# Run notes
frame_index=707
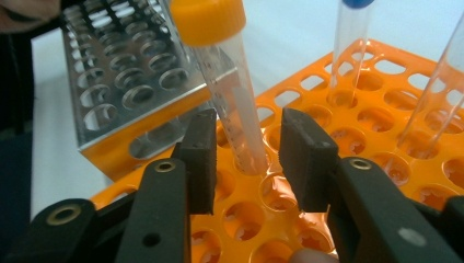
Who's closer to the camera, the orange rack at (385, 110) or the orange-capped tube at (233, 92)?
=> The orange-capped tube.
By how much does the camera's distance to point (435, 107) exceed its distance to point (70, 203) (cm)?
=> 4.2 cm.
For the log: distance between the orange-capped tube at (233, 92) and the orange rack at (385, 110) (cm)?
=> 9.7 cm.
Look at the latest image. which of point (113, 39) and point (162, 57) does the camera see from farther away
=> Point (113, 39).
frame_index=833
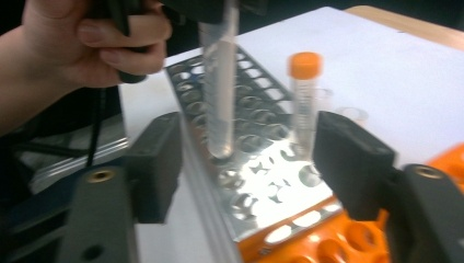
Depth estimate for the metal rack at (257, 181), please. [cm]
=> 15.9 cm.
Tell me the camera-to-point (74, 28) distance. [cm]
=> 17.1 cm.
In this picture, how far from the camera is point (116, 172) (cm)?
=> 6.8 cm.
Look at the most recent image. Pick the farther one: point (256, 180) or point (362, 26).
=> Point (362, 26).
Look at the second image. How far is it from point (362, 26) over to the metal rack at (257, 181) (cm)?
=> 45.0 cm.
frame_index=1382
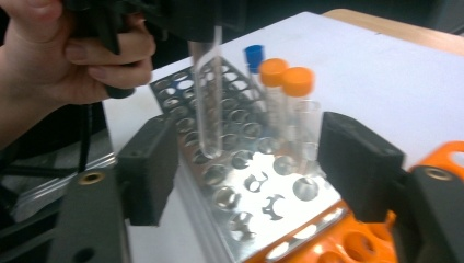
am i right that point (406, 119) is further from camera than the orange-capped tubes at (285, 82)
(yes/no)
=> Yes.
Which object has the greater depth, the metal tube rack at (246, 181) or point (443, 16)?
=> Point (443, 16).
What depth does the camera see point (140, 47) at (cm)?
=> 17.0 cm.
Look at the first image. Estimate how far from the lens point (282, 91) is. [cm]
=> 15.6 cm.
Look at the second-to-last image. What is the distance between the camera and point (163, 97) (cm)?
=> 38.2 cm.
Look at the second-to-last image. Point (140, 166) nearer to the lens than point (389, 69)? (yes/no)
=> Yes.
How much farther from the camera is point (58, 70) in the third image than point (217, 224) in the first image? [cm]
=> 7.1 cm.
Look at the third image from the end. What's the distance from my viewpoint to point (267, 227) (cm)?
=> 10.3 cm.
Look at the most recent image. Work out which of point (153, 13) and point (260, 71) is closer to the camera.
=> Point (153, 13).
